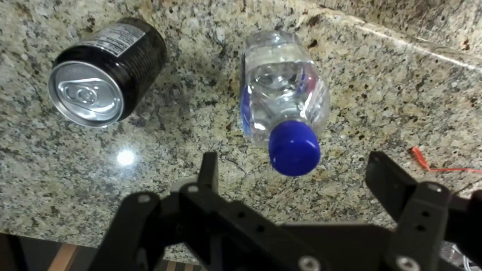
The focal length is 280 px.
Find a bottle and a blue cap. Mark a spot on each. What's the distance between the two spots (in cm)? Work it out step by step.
Bottle: at (283, 89), depth ≈ 18.7 cm
Blue cap: at (293, 148), depth ≈ 15.7 cm
Difference in the image plane ≈ 3.8 cm
Depth difference = 18.7 - 15.7 = 3.0 cm
Distance = √(difference in the image plane² + depth difference²) = √(3.8² + 3.0²) = 4.8 cm
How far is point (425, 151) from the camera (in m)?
0.383
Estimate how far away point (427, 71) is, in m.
0.319
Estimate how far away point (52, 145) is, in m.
0.382
